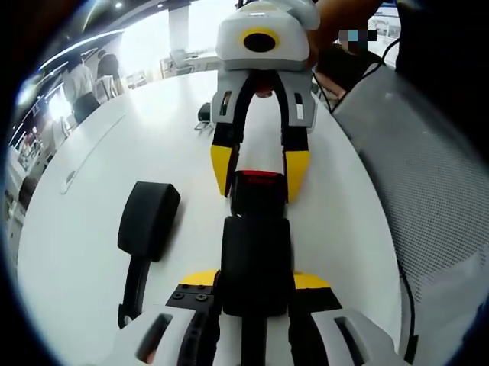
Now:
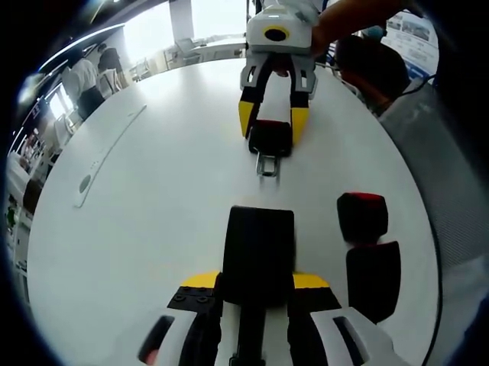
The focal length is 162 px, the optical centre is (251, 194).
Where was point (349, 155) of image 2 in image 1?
[270, 145]
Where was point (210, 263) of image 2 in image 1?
hidden
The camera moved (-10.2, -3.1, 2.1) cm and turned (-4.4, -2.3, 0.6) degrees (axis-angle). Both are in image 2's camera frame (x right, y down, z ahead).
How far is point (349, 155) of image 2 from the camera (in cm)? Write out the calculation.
Same point in image 1: (270, 145)
Lens distortion: too large to triangulate
Depth by eye ~ 19.2 cm
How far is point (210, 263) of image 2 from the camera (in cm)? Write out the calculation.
Same point in image 1: hidden, so can't triangulate
Depth by eye ~ 12.8 cm
